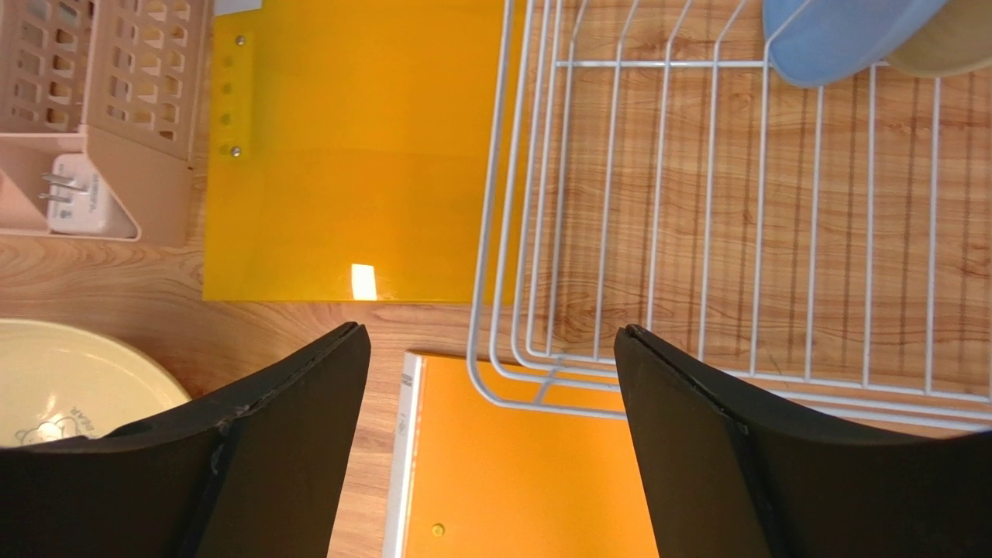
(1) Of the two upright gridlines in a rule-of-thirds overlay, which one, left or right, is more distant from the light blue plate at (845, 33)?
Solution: Left
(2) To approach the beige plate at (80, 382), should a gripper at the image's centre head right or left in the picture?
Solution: Left
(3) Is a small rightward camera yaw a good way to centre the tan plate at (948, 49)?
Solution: Yes
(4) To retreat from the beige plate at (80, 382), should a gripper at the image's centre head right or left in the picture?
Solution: Right
